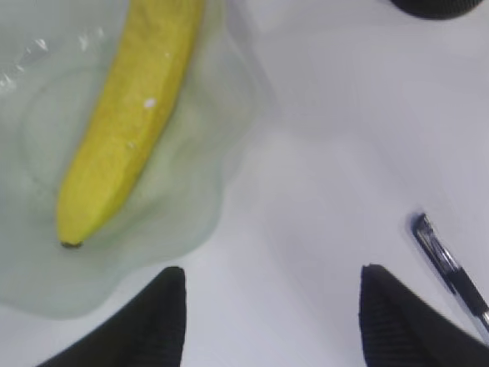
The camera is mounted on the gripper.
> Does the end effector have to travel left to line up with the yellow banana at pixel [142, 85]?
yes
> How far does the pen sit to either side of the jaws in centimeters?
right by 10.7
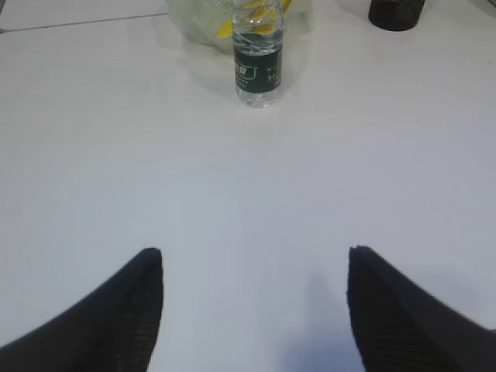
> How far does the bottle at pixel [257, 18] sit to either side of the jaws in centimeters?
right by 0.5
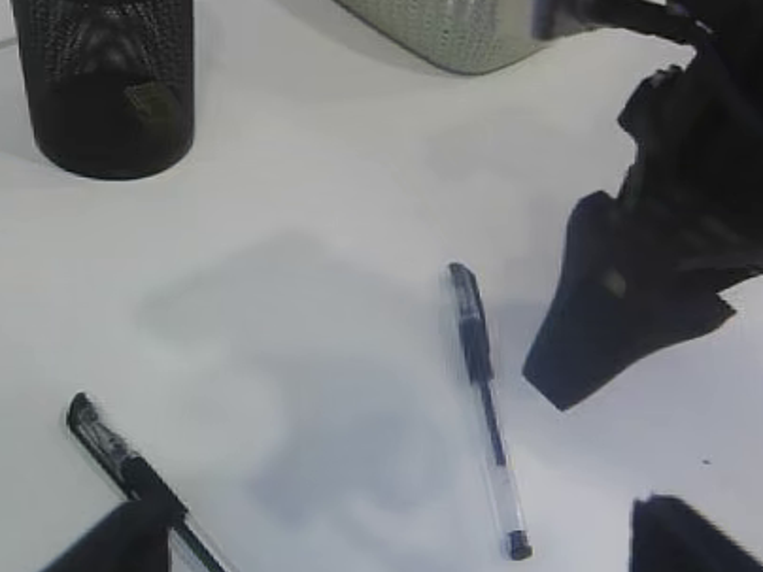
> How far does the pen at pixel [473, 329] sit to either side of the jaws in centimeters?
right by 3.6
